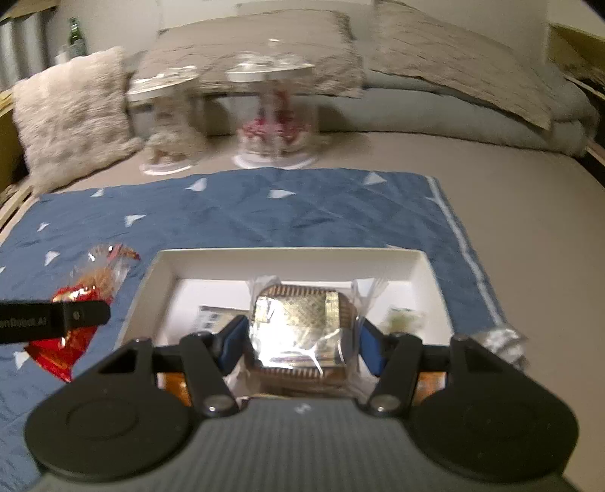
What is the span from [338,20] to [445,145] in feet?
1.973

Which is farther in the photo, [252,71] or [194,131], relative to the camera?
[194,131]

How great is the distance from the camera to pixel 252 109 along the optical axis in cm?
60.6

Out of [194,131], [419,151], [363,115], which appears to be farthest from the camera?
[363,115]

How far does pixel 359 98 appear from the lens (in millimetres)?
694

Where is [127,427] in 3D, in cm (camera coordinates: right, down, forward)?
(-3.6, 3.5, 4.2)

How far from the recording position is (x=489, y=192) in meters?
0.519

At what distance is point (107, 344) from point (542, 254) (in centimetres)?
70.5

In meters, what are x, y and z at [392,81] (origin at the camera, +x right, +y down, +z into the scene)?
(0.261, -0.513, 0.675)

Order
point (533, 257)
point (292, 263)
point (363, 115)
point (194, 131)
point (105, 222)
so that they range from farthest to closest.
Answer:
point (363, 115), point (194, 131), point (105, 222), point (533, 257), point (292, 263)

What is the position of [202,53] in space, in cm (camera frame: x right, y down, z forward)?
(-29.5, -59.7, 62.0)

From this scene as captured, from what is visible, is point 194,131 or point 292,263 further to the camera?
point 194,131

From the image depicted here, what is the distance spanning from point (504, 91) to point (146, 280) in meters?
1.074

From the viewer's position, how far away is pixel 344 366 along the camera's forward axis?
11.0 cm

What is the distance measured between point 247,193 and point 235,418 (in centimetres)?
44.8

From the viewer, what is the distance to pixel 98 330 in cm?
28.9

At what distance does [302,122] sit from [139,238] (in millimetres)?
411

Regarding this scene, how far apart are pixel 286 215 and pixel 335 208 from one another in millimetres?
81

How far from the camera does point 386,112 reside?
708 millimetres

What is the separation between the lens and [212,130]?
2.382 feet

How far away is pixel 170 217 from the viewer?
0.438 meters

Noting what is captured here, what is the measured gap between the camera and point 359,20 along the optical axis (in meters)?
0.759

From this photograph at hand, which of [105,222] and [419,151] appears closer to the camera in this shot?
[105,222]
